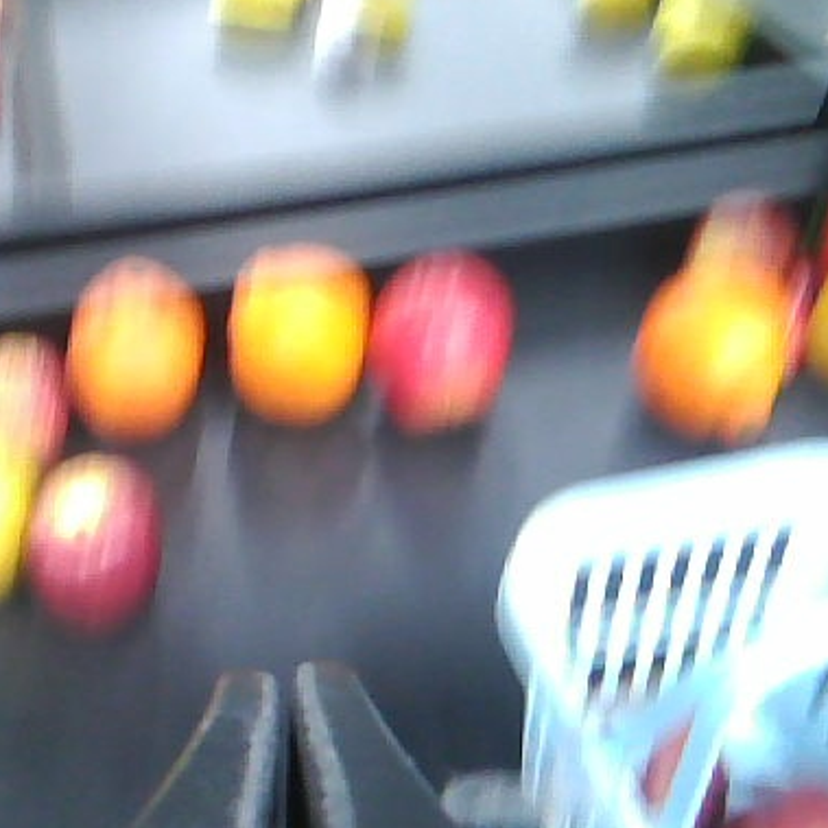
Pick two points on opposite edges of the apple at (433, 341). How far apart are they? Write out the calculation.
True size ≈ 9.6 cm
Opposite edges: (370, 341), (512, 341)
Size in pixels = 512 - 370 = 142 px
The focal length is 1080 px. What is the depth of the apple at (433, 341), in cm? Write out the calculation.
Depth = focal length * true size / size in pixels = 1080 * 9.6 / 142 = 73.0 cm
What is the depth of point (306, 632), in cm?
62.7
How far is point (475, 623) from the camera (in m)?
0.627
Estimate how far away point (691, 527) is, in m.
0.480
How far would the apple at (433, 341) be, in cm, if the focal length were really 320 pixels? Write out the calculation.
Depth = focal length * true size / size in pixels = 320 * 9.6 / 142 = 21.6 cm
